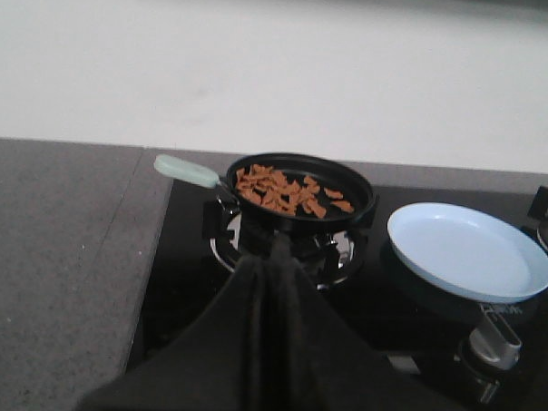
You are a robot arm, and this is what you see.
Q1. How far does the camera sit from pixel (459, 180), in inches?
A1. 29.9 inches.

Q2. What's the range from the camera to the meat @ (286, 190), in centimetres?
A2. 50.6 centimetres.

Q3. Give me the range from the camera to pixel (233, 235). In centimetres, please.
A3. 50.2 centimetres.

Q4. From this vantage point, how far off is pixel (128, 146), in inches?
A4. 28.7 inches.

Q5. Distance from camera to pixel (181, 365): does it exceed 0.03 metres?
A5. Yes.

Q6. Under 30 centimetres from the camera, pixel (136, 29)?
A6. No.

